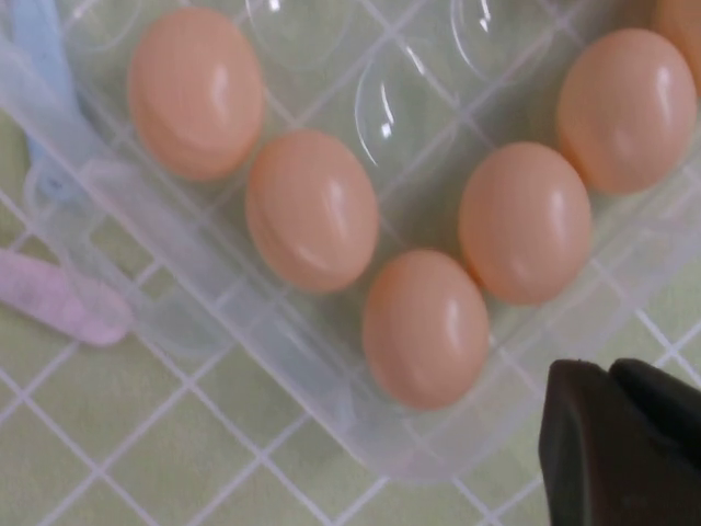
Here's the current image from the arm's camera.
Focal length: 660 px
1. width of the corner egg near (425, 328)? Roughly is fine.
Around 4cm
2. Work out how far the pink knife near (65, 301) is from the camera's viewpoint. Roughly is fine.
Around 27cm
